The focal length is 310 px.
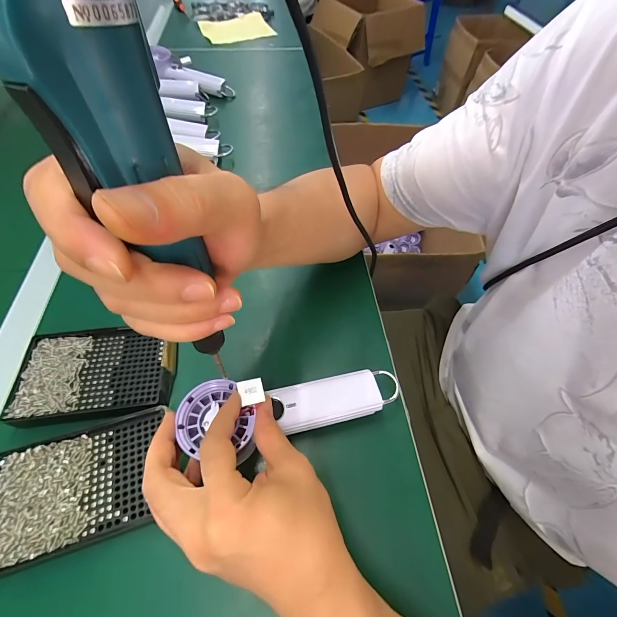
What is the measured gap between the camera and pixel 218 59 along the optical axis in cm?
77.2

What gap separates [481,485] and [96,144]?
49.0 centimetres

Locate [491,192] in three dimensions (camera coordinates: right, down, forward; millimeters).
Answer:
(155, -98, 260)

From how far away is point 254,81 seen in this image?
699 millimetres

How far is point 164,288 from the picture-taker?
0.131 metres

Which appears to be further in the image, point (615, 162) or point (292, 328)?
point (292, 328)

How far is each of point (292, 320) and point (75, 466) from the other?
24.8cm

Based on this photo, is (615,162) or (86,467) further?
(86,467)

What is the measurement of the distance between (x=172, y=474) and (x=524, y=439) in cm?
32.8

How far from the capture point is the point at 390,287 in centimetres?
92.9

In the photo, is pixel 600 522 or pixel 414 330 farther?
pixel 414 330

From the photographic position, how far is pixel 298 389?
0.280m

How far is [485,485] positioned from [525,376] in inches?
6.99

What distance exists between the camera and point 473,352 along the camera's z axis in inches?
14.05

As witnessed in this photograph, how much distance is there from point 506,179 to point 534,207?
0.102 feet

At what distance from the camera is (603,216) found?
21.0 centimetres

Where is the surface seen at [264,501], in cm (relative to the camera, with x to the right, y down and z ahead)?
(-2.5, 11.1, 17.7)

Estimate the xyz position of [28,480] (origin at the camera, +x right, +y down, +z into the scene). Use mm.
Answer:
(-227, 139, 249)

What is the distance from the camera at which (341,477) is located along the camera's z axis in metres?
0.282

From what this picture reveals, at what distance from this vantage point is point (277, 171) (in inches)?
21.58

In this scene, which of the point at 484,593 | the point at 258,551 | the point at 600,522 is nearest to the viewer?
the point at 258,551

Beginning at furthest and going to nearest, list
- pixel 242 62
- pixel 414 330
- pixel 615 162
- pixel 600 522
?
1. pixel 242 62
2. pixel 414 330
3. pixel 600 522
4. pixel 615 162

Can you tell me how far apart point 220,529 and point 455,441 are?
350mm
